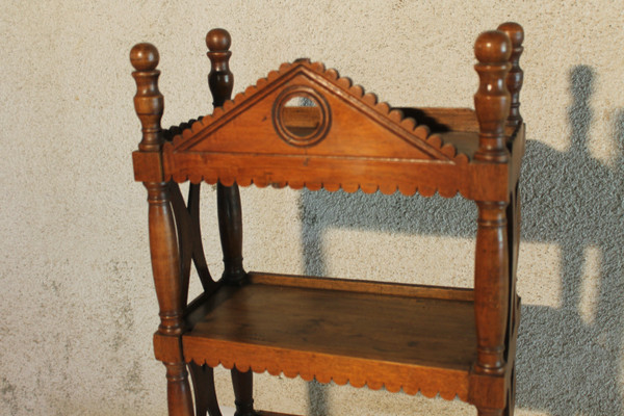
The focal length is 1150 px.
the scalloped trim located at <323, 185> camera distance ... 1.78 m.
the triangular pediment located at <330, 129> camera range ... 1.75 m.
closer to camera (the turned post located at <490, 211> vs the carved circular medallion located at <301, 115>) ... The turned post.
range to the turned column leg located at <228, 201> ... 2.19 m.
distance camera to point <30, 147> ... 2.61 m.
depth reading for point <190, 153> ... 1.84 m.
